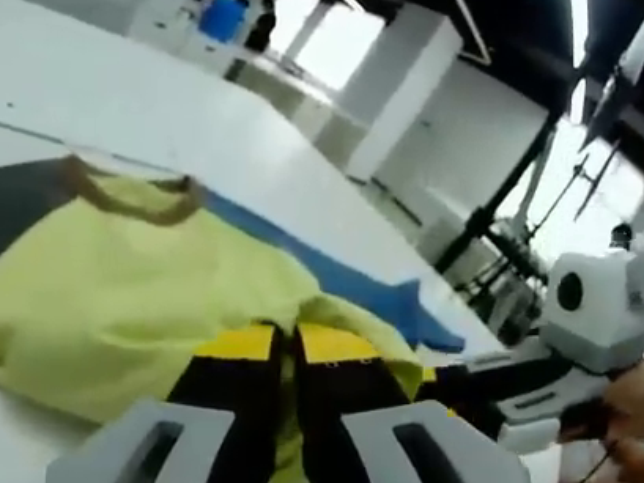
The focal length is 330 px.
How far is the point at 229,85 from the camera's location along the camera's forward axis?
865mm

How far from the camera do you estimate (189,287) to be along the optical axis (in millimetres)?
217

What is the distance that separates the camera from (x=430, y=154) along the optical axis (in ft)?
15.071

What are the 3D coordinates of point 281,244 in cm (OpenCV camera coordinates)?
(-4.2, 0.3, 34.7)

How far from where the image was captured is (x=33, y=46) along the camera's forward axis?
292 mm

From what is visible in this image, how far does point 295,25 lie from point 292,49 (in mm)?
479

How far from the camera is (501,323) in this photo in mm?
1758

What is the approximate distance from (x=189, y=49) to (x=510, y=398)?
232.1cm

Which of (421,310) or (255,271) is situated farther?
(421,310)

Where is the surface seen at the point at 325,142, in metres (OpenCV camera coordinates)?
(0.050, -1.237, 4.068)

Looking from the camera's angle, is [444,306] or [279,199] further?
[444,306]

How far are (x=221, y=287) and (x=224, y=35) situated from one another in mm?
2459

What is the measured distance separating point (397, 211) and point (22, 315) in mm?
4528

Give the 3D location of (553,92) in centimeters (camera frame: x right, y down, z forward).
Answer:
(328.2, -183.4, 345.6)

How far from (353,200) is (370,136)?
3.591 meters

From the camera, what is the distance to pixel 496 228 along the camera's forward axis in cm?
71.2

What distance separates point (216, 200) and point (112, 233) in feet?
0.454

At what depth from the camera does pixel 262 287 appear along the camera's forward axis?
260 millimetres

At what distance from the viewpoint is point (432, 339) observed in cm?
38.1

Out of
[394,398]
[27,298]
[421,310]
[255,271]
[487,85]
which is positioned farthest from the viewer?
[487,85]

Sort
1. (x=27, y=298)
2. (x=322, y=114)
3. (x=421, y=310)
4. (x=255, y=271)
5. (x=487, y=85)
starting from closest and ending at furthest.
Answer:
(x=27, y=298) → (x=255, y=271) → (x=421, y=310) → (x=322, y=114) → (x=487, y=85)

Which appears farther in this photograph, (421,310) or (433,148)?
(433,148)

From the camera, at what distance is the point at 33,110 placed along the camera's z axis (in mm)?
219
